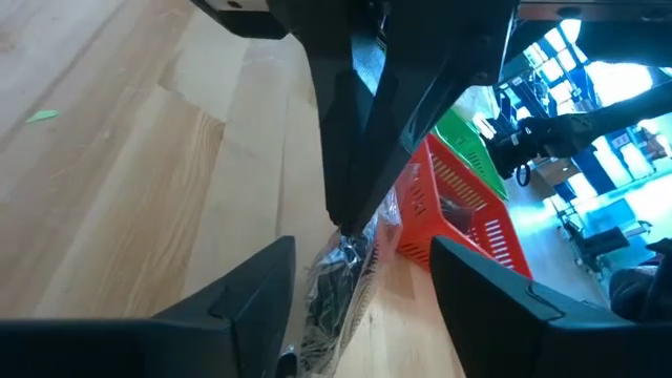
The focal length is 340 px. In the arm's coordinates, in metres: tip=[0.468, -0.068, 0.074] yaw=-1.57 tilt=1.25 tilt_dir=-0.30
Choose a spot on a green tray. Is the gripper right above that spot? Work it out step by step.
Green tray: pixel (456, 131)
Spot straight below the gripper: (359, 257)
Gap right in the picture ≈ 0.224 m
Gap up in the picture ≈ 0.315 m
Picture right, in the arm's axes = (cos(yaw), sin(yaw)) = (cos(-1.57), sin(-1.57)) = (0.001, -1.000)
Picture up, in the arm's axes = (-sin(yaw), cos(yaw)) = (1.000, 0.001)
Move = gap right × picture right + gap up × picture up = 0.224 × (0.001, -1.000) + 0.315 × (1.000, 0.001) = (0.315, -0.224) m
Target = tip + move = (0.468, -0.068) + (0.315, -0.224) = (0.783, -0.292) m
Distance to move = √(0.315² + (-0.224)²) = 0.387 m
Lined up (within 0.02 m)? 0.387 ≥ 0.02, so no
